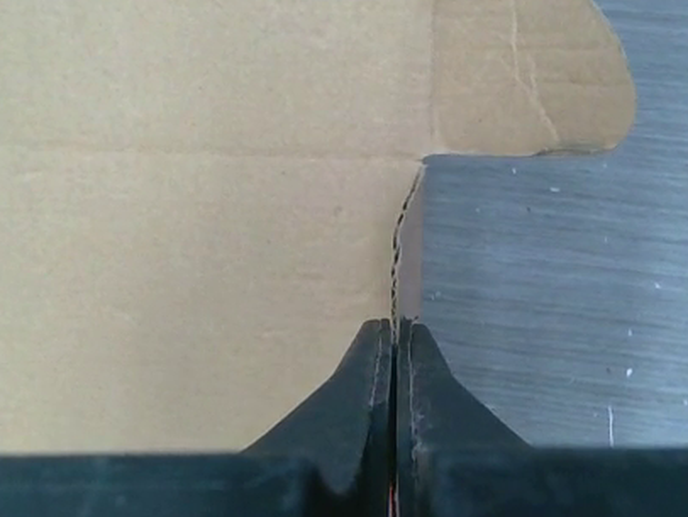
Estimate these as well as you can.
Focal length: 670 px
camera-to-point at (x=443, y=12) distance ... 0.158 m.
real distance the point at (x=229, y=246) to the point at (x=316, y=248) ... 0.024 m.
sensor-to-point at (x=116, y=446) distance ... 0.199 m.
the point at (x=124, y=226) camera range ... 0.188 m.
